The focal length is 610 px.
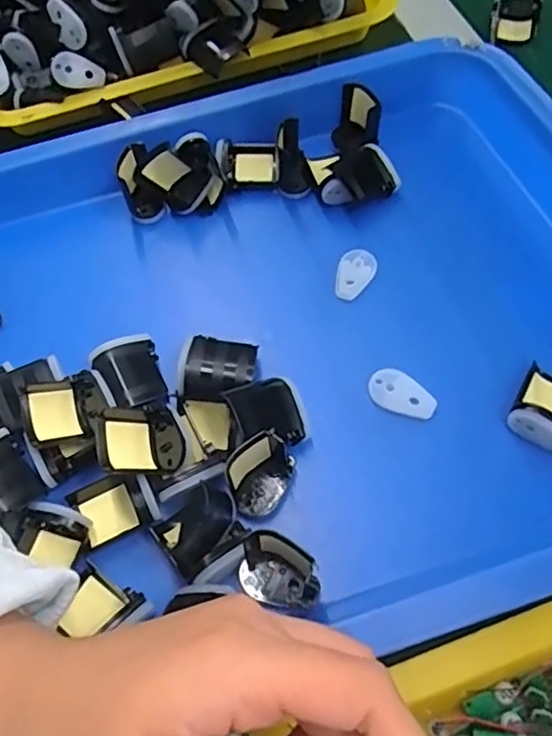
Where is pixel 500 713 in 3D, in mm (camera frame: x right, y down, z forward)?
(89, 137, 253)

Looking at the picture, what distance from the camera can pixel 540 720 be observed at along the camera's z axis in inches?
9.91

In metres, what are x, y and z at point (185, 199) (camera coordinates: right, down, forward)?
(-0.060, -0.111, 0.397)

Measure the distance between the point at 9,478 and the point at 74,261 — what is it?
0.162m

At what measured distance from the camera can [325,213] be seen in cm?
39.3

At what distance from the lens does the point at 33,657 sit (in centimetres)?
18.3

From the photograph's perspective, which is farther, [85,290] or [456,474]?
[85,290]

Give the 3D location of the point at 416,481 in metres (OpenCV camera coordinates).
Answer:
(0.071, 0.058, 0.318)

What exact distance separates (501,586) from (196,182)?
290 millimetres

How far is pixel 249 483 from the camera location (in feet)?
1.011

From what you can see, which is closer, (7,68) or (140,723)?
(140,723)

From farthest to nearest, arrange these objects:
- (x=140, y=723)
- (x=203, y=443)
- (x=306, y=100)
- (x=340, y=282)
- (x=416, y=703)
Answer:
(x=306, y=100), (x=340, y=282), (x=203, y=443), (x=416, y=703), (x=140, y=723)

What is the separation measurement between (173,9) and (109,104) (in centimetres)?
8.0

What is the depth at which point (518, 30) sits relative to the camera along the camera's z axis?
492 mm

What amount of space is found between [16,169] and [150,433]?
207mm

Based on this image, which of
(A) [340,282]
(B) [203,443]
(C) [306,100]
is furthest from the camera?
(C) [306,100]

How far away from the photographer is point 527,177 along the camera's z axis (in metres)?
0.393

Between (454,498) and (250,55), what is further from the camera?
(250,55)

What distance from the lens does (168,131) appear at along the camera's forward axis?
392 mm

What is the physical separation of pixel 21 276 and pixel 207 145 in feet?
0.487

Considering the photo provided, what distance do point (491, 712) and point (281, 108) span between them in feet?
1.167

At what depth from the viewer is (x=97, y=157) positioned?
0.393m

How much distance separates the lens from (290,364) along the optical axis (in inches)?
13.69
